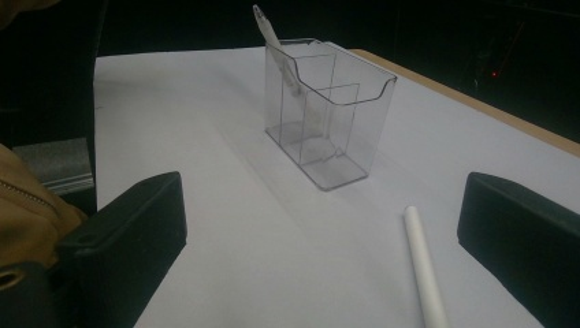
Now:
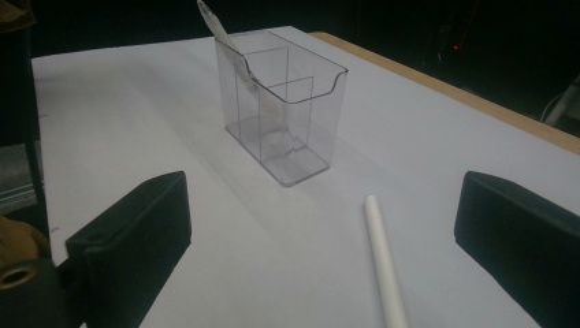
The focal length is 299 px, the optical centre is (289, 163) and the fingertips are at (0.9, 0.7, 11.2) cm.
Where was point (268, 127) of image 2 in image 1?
[309, 133]
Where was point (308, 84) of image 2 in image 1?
[354, 90]
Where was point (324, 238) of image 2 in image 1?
[361, 245]
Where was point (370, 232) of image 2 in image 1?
[410, 242]
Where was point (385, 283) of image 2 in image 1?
[426, 295]
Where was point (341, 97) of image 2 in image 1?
[387, 106]
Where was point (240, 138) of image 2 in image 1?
[279, 141]
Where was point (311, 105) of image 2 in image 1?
[353, 113]
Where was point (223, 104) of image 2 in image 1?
[266, 109]
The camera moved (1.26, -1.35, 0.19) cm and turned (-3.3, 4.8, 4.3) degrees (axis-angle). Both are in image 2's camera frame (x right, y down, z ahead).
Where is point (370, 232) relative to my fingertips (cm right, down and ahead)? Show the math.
In image 1: (410, 242)
Lens distortion: small
With the camera's turn undone = (410, 242) rotated by (3.3, -4.8, -4.3) degrees = (385, 214)
Shift in y = 214 - 232 = -18 px
Pixels from centre = 214 - 163 = 51 px
Depth = (focal length * move down - pixels from centre * move ahead) / shift = (299 * (-1.35) - 51 * 0.19) / (-18) = (-403.65 - 9.69) / (-18) = -413.34 / (-18) = 23.0 cm
Right of the camera = (x - centre x) * depth / focal length = (370 - 289) * 23.0 / 299 = 6.2 cm
Down from the camera = (y - centre y) * depth / focal length = (232 - 163) * 23.0 / 299 = 5.3 cm
Offset = (right, down, depth) - fingertips = (6.2, 5.3, 23.0) - (0.9, 0.7, 11.2) = (5.3, 4.6, 11.8) cm
Would closing now pinch that exact spot? no
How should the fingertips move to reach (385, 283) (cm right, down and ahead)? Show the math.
In image 1: (426, 295)
Lens distortion: small
With the camera's turn undone = (426, 295) rotated by (3.3, -4.8, -4.3) degrees = (402, 262)
Shift in y = 262 - 283 = -21 px
Pixels from centre = 262 - 163 = 99 px
Depth = (focal length * move down - pixels from centre * move ahead) / shift = (299 * (-1.35) - 99 * 0.19) / (-21) = (-403.65 - 18.81) / (-21) = -422.46 / (-21) = 20.1 cm
Right of the camera = (x - centre x) * depth / focal length = (385 - 289) * 20.1 / 299 = 6.5 cm
Down from the camera = (y - centre y) * depth / focal length = (283 - 163) * 20.1 / 299 = 8.1 cm
Offset = (right, down, depth) - fingertips = (6.5, 8.1, 20.1) - (0.9, 0.7, 11.2) = (5.6, 7.4, 8.9) cm
Would closing now pinch that exact spot? no
